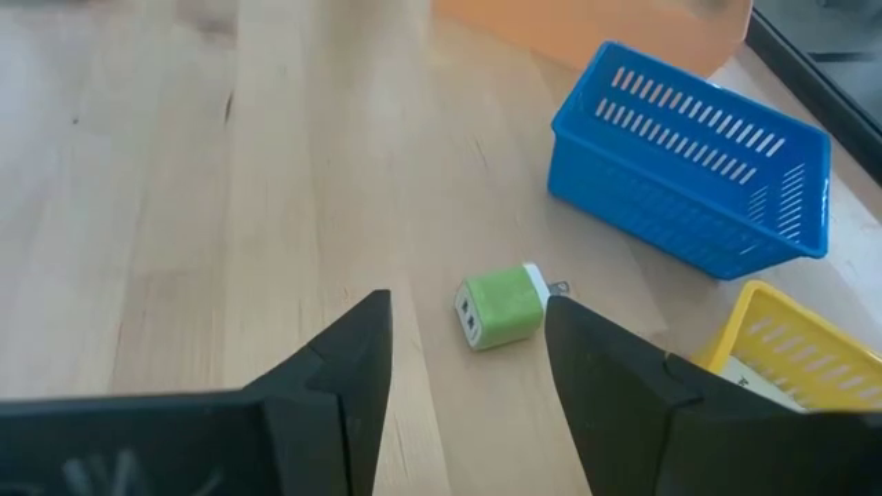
- Direction in the image for moving the small green charger plug to the blue bin at (684, 163)? Select up or down.
[A] down
[B] up
- [B]
- In the direction the gripper is pointing, would moving 300 millimetres take the fingertips beyond the blue bin at (684, 163)?
[A] No
[B] Yes
- [B]
- Assess: does a 100 millimetres forward motion of the gripper leave the fingertips short of the yellow bin at (819, 365)?
[A] Yes
[B] No
- [B]
- The blue bin at (684, 163) stays put while the small green charger plug is moved to it. Is that move closer to the camera or farther from the camera?
[A] farther
[B] closer
- [A]
- Is the small green charger plug to the right of the blue bin at (684, 163) or to the left of it, in the image?
[A] left
[B] right
- [A]
- To head to the blue bin at (684, 163), should the yellow bin at (819, 365) move down or up in the image?
[A] up
[B] down
- [A]
- Assume the yellow bin at (819, 365) stays where it is. Does the gripper need to move right to align with it?
[A] No
[B] Yes
- [B]
